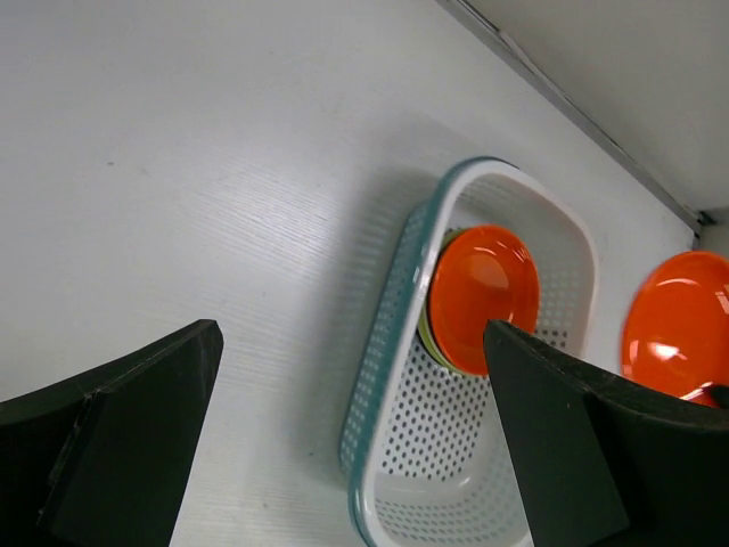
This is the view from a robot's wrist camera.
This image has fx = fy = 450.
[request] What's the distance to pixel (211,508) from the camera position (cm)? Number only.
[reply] 36.0
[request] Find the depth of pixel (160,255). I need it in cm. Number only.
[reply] 33.6
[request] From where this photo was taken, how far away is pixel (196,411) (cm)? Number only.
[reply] 13.0
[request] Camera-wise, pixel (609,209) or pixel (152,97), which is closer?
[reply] pixel (152,97)
